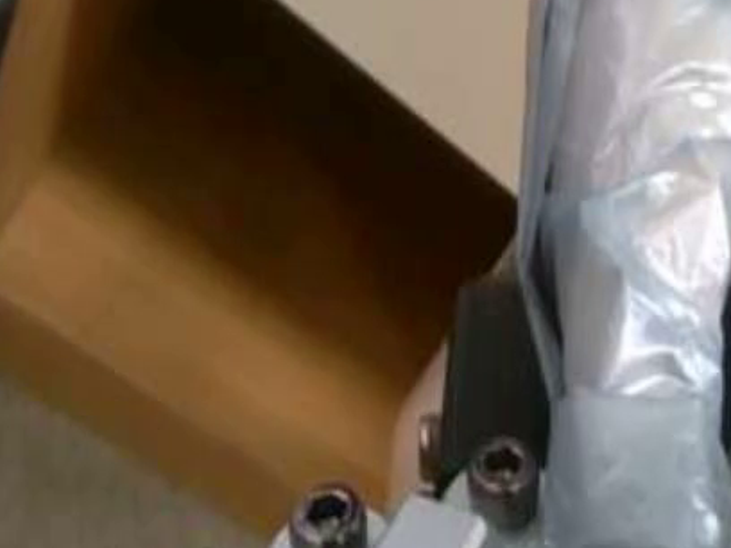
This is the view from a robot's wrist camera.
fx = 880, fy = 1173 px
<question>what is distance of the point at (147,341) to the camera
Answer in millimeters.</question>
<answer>492 millimeters</answer>
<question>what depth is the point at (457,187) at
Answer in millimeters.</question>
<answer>687 millimeters</answer>
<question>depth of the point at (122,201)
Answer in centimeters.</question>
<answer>52.3 centimeters</answer>
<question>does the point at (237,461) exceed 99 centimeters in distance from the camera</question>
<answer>No</answer>
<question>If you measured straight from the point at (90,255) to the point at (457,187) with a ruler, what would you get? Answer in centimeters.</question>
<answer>29.3 centimeters</answer>
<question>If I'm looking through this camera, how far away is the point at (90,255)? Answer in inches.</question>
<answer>19.6 inches</answer>
